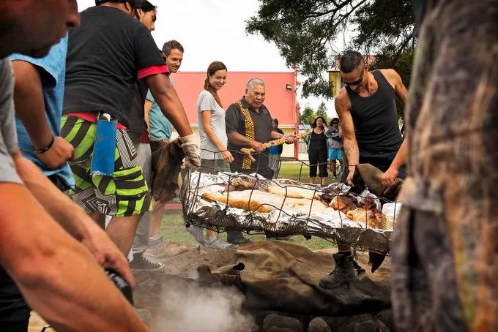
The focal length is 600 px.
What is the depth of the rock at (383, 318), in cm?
390.0
